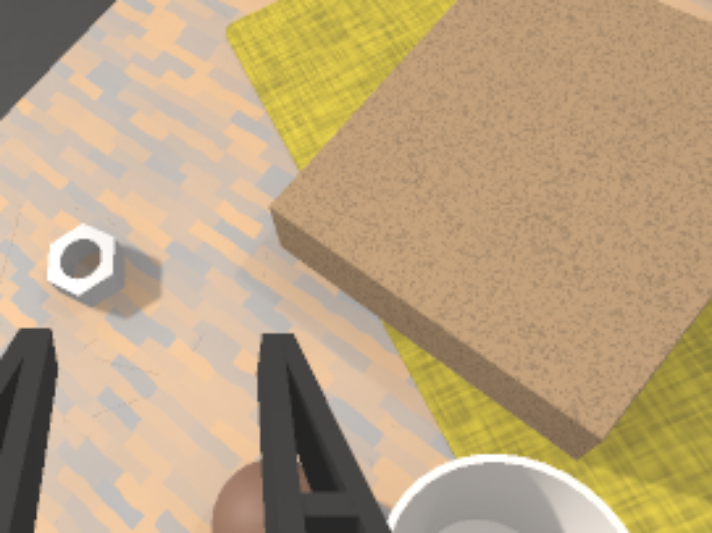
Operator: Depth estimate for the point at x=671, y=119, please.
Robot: The point at x=671, y=119 sits about 0.38 meters away.
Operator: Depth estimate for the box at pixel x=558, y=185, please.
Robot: The box at pixel x=558, y=185 sits about 0.37 meters away.
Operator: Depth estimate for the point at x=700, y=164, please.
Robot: The point at x=700, y=164 sits about 0.37 meters away.
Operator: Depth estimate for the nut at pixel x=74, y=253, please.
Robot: The nut at pixel x=74, y=253 sits about 0.41 meters away.
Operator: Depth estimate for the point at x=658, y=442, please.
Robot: The point at x=658, y=442 sits about 0.37 meters away.
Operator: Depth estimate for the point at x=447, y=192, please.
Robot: The point at x=447, y=192 sits about 0.37 meters away.
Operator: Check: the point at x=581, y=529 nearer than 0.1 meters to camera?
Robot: No.
